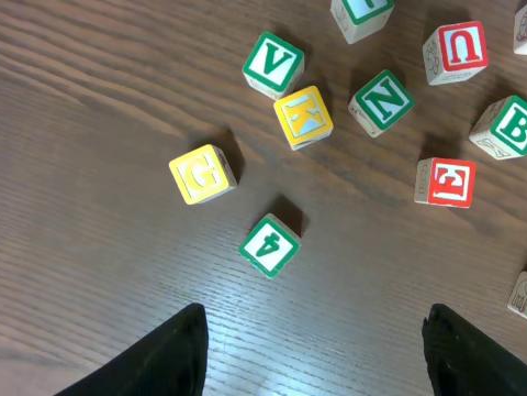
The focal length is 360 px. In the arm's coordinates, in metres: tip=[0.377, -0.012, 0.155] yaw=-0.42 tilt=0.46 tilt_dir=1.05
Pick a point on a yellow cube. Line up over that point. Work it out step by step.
Yellow cube: pixel (302, 111)
Spot straight below the gripper: (301, 251)
Offset right in the image ≈ -0.001 m
Offset up in the image ≈ 0.090 m
Image right, in the arm's axes = (cos(yaw), sin(yaw)) = (cos(-0.42), sin(-0.42)) = (0.913, -0.408)
Image up, in the arm's axes = (-sin(yaw), cos(yaw)) = (0.408, 0.913)
Move = offset right × image right + offset up × image up = -0.001 × (0.913, -0.408) + 0.090 × (0.408, 0.913) = (0.036, 0.083) m
New position = tip + move = (0.377, -0.012) + (0.036, 0.083) = (0.413, 0.071) m
Distance to move = √(0.036² + 0.083²) = 0.090 m
Lined up already (within 0.02 m)? 0.090 ≥ 0.02, so no
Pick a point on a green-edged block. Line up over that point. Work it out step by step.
Green-edged block: pixel (270, 246)
Spot straight below the gripper: (301, 251)
Offset right in the image ≈ -0.020 m
Offset up in the image ≈ 0.003 m
Image right, in the arm's axes = (cos(yaw), sin(yaw)) = (cos(-0.42), sin(-0.42)) = (0.913, -0.408)
Image up, in the arm's axes = (-sin(yaw), cos(yaw)) = (0.408, 0.913)
Move = offset right × image right + offset up × image up = -0.020 × (0.913, -0.408) + 0.003 × (0.408, 0.913) = (-0.017, 0.011) m
New position = tip + move = (0.377, -0.012) + (-0.017, 0.011) = (0.360, -0.001) m
Distance to move = √((-0.017)² + 0.011²) = 0.02025 m
Lined up already (within 0.02 m)? 0.02025 ≥ 0.02, so no
